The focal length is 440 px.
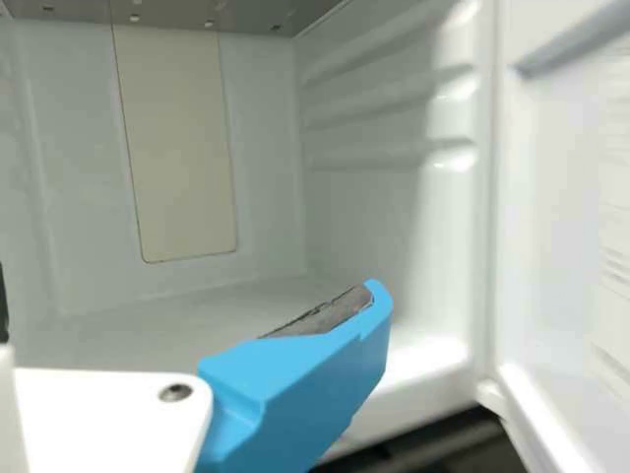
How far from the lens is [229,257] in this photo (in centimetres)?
50.4

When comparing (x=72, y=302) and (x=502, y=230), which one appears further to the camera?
(x=72, y=302)

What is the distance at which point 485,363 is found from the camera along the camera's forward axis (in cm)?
29.5

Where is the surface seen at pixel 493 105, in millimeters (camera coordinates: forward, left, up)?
(269, -108, 78)

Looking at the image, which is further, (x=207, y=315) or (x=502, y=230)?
(x=207, y=315)

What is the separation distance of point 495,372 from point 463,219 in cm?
10.3

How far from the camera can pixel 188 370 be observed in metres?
0.317

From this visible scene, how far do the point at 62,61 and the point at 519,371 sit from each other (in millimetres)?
442

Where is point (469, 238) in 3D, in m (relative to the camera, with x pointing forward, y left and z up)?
(0.287, -0.099, -0.002)

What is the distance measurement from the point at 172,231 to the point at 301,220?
14.7 cm

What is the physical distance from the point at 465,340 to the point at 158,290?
31.6 cm

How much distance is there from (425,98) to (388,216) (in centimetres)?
10.2

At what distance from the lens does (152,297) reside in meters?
0.467

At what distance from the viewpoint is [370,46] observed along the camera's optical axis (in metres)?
0.361

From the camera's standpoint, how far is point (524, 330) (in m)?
0.269

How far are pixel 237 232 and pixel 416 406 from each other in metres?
0.293

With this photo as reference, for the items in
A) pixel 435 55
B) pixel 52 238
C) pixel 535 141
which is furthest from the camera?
pixel 52 238

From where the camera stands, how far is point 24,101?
0.389 metres

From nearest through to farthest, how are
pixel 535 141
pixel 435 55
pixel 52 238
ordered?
pixel 535 141, pixel 435 55, pixel 52 238

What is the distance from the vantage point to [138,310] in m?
0.436

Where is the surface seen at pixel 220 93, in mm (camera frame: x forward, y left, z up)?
(469, 100, 150)

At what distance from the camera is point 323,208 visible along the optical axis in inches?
19.01

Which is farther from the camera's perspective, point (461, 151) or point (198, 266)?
point (198, 266)
